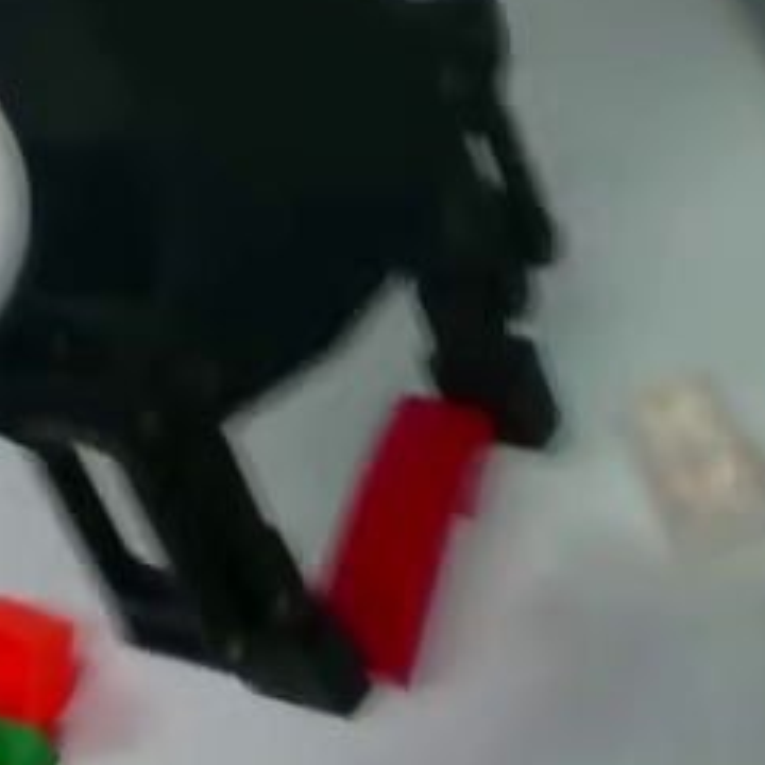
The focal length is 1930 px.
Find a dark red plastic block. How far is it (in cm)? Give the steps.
Location: (419, 489)
Opposite edges: (348, 518), (444, 553)
Span in the image = sqrt((444 - 348)^2 + (553 - 518)^2) = 102 px
Real span: about 1.6 cm
Distance = focal length * real span / span in the image = 1930 * 1.6 / 102 = 30.3 cm
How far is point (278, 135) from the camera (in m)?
0.228
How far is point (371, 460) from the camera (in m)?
0.311
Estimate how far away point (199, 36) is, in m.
0.213
